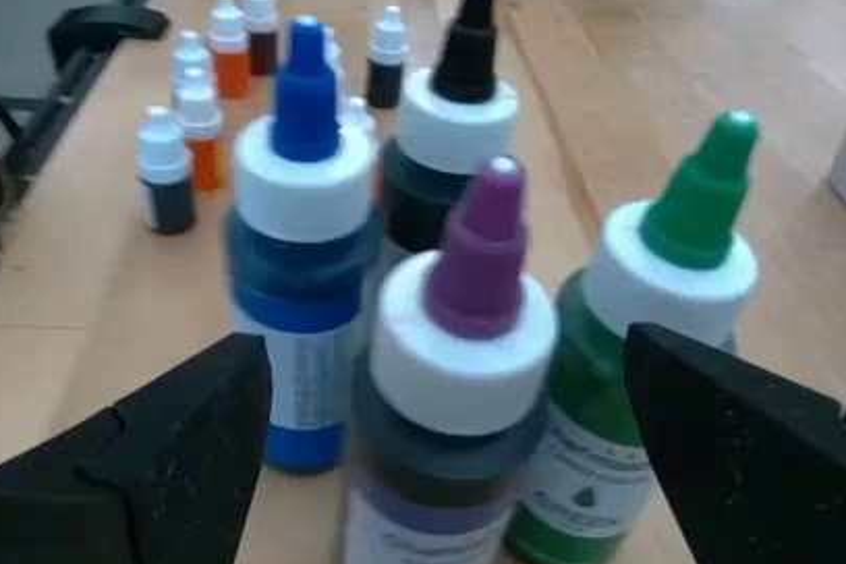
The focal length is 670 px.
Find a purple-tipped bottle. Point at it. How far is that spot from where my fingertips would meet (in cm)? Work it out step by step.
Where the fingertips would meet: pixel (452, 347), depth ≈ 10.9 cm
Purple-tipped bottle: pixel (446, 392), depth ≈ 10.0 cm
Ahead = object depth - fingertip depth = 10.0 - 10.9 = -0.9 cm
Right of the fingertips ≈ -0.2 cm
Down from the fingertips ≈ 0.5 cm
Total distance = sqrt(ahead^2 + right^2 + down^2) = sqrt((-0.9)^2 + (-0.2)^2 + 0.5^2) = 1.0 cm
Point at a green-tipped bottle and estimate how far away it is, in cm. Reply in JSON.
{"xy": [670, 272], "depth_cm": 11.5}
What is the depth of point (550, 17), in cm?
44.8
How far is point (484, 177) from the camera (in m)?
0.088
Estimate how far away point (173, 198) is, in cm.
24.2
